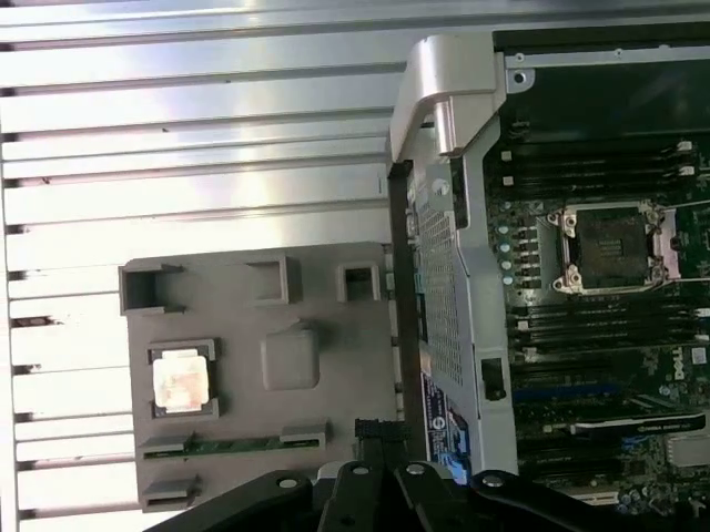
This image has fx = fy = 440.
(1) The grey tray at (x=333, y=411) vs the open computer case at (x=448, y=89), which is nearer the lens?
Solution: open computer case
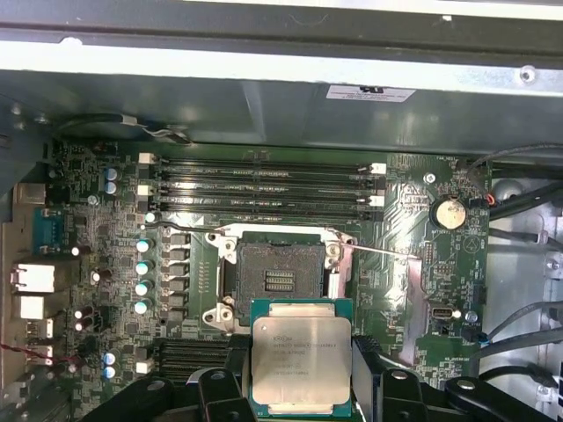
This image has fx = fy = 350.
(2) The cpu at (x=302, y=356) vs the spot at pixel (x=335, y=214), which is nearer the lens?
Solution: cpu at (x=302, y=356)
